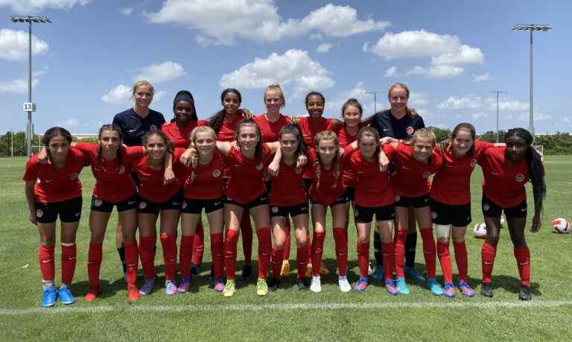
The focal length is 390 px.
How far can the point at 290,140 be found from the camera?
148 inches

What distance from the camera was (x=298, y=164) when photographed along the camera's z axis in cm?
383

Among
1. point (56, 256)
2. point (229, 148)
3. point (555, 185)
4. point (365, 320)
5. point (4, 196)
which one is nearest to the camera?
point (365, 320)

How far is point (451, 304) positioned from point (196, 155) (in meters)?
2.75

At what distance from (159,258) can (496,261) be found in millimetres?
4393

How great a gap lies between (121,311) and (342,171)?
2.44 m

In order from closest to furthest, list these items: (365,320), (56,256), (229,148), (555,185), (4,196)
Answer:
1. (365,320)
2. (229,148)
3. (56,256)
4. (4,196)
5. (555,185)

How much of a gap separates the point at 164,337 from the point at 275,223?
1538mm

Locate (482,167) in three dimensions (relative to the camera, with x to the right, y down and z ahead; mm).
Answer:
(1969, -37, 3867)

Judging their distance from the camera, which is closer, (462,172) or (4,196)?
(462,172)

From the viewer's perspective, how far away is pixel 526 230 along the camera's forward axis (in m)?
6.53

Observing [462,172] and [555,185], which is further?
[555,185]

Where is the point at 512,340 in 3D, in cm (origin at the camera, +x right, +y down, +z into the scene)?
(169, 127, 290)

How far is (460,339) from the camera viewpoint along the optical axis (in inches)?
115

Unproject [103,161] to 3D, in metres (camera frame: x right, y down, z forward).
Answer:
(-1.74, -0.09, 3.68)

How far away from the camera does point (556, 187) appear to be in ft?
42.0

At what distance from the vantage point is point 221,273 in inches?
161

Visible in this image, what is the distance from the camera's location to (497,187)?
3805 millimetres

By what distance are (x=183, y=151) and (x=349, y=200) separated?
5.95 feet

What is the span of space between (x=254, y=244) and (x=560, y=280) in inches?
152

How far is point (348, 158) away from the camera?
3906mm

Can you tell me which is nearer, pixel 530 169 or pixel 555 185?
pixel 530 169

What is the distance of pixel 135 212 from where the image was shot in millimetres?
3961
